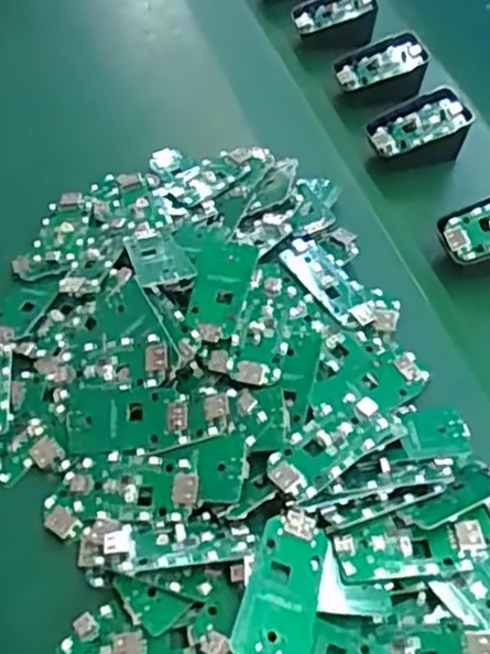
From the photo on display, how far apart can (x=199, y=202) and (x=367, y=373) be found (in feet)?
0.53

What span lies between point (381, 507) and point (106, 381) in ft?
0.49

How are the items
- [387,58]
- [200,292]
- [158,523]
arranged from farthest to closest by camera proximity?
[387,58], [200,292], [158,523]

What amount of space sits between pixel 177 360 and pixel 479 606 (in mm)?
179

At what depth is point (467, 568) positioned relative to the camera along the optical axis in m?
0.34

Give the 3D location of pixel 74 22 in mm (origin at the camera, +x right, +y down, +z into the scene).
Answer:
(-161, -287, 686)

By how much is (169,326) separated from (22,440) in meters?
0.10

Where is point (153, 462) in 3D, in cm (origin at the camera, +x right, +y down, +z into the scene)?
(-4.5, 6.6, 36.9)

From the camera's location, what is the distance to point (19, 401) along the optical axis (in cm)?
40.1

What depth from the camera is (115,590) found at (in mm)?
346

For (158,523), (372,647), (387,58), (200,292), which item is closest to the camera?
(372,647)

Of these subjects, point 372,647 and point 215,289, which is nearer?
point 372,647

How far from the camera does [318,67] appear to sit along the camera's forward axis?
2.016 ft

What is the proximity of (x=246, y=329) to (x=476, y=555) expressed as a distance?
0.507 feet

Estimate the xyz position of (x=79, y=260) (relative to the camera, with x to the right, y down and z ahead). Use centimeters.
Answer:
(-10.0, -4.1, 45.2)

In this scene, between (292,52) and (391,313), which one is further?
(292,52)

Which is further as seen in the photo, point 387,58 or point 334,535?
point 387,58

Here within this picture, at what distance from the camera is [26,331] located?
42.8 centimetres

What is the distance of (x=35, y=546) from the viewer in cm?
36.5

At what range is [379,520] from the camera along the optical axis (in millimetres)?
344

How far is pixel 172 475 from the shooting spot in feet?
1.20

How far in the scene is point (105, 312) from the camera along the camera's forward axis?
412 mm

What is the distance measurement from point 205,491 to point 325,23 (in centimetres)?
44.3
